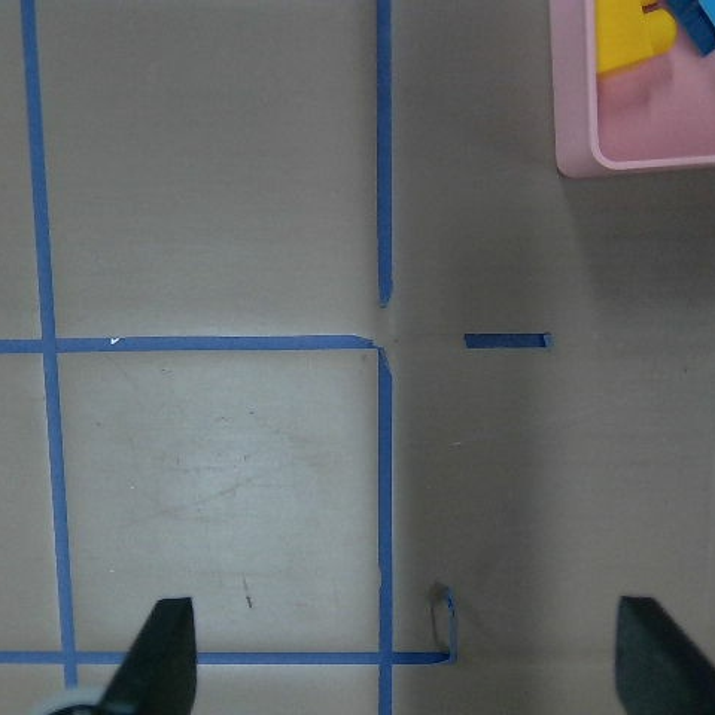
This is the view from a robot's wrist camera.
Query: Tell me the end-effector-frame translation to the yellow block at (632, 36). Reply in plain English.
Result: That's 157 mm to the right, 227 mm up and 298 mm forward.
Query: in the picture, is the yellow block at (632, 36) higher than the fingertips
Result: Yes.
